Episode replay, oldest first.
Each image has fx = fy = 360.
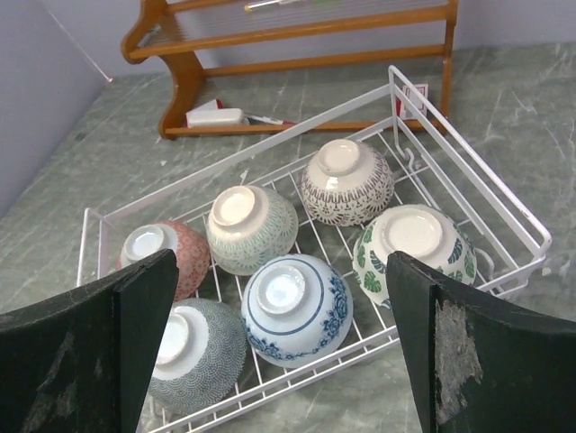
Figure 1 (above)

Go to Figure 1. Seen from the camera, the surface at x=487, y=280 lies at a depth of 377 mm.
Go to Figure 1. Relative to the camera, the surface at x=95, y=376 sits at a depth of 91 mm.
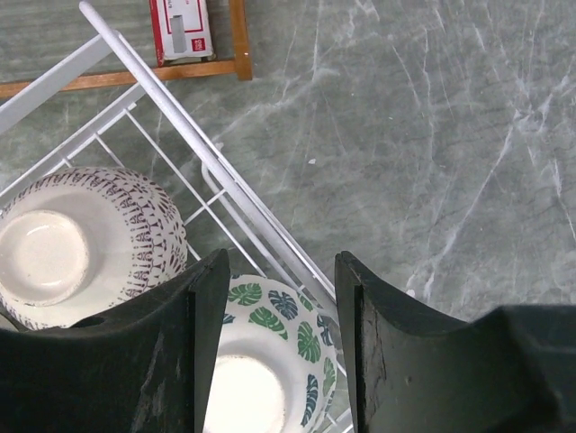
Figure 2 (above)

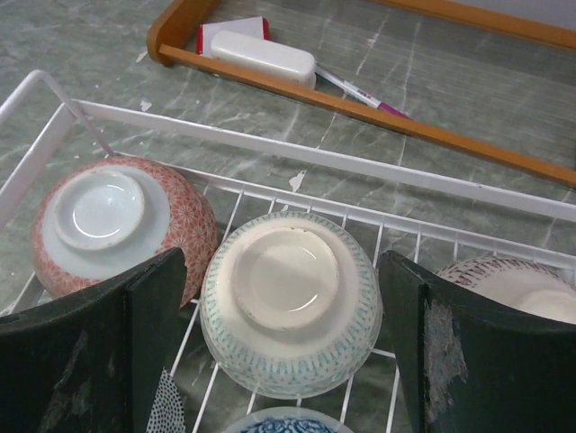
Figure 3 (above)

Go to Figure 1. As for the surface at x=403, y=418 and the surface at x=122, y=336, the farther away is the surface at x=403, y=418.
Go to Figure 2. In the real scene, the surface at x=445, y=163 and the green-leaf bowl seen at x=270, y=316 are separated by 195 mm, point to point.
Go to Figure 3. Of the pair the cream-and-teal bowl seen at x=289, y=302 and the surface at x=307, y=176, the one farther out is the surface at x=307, y=176.
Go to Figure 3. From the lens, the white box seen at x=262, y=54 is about 330 mm away.
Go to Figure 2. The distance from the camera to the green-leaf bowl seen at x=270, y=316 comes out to 201 mm.
